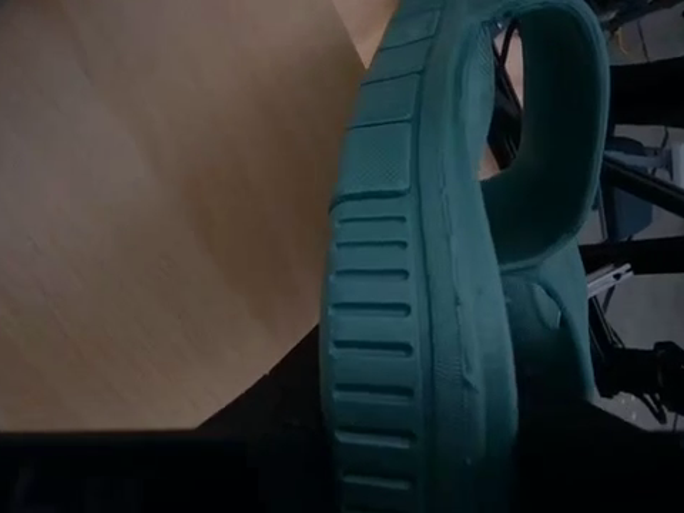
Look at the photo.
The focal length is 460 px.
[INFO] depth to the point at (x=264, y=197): 20 centimetres.
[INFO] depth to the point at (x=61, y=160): 14 centimetres.
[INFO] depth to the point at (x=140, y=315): 16 centimetres.
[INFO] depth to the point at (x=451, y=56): 8 centimetres.
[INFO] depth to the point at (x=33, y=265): 14 centimetres.
